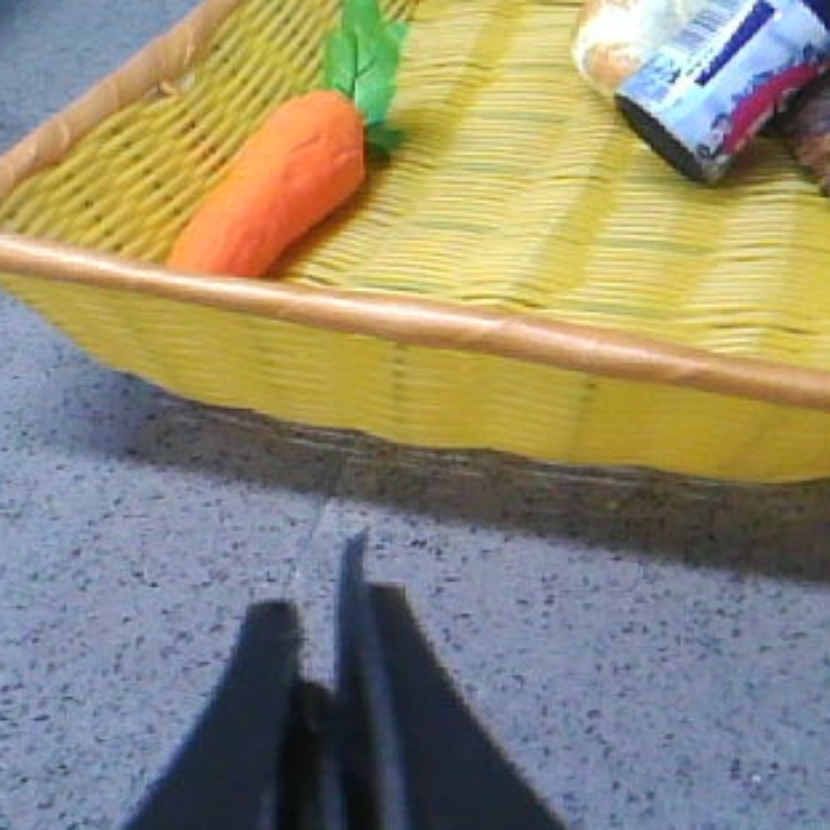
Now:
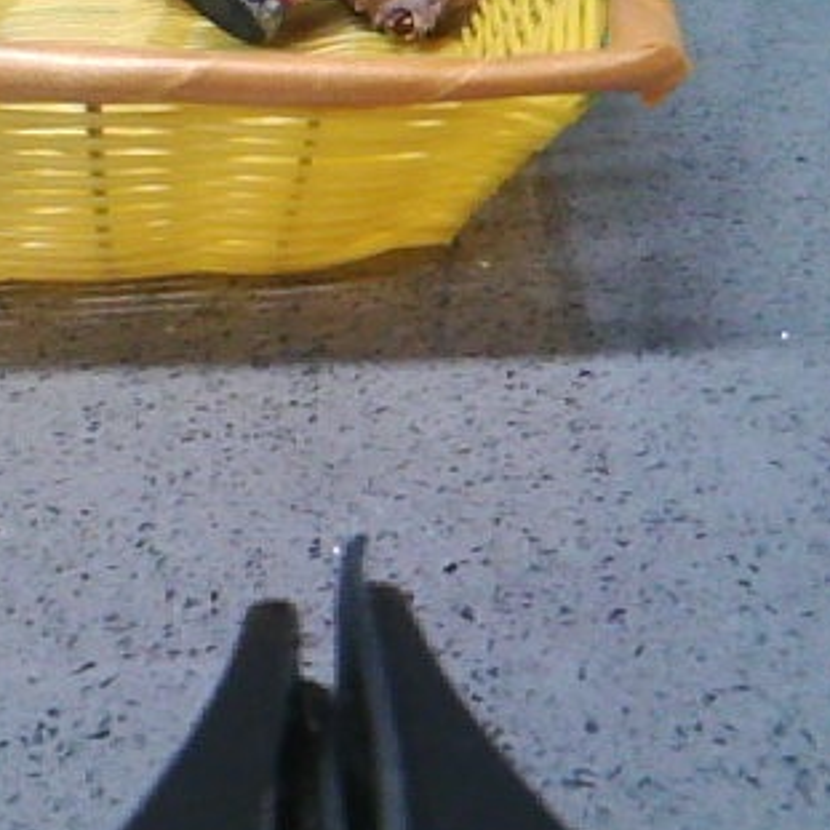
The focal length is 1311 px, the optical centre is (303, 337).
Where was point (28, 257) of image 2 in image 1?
[507, 437]
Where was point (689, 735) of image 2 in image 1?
out of view
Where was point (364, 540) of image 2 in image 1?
[777, 770]
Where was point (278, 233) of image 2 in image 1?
[724, 462]
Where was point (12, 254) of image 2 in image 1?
[494, 433]
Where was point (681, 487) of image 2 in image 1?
out of view
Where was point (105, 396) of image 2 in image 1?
[558, 569]
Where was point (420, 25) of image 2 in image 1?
out of view
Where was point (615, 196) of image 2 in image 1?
out of view
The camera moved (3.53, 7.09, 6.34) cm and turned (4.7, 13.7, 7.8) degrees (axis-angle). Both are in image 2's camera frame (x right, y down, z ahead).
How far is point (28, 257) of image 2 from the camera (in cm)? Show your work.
Same point in image 1: (507, 437)
Lens distortion: small
Without the rotation = (507, 437) rotated by (-4.7, -13.7, -7.8) degrees = (212, 537)
Shift in y = 537 - 257 = 280 px
Pixels from centre = 537 - 337 = 200 px
Depth = (focal length * move down - pixels from centre * move ahead) / shift = (1311 * 7.09 - 200 * 6.34) / 280 = (9294.99 - 1268) / 280 = 8026.99 / 280 = 28.7 cm
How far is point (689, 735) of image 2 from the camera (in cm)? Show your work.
Same point in image 1: out of view, so can't triangulate
Depth by eye ≈ 19.1 cm
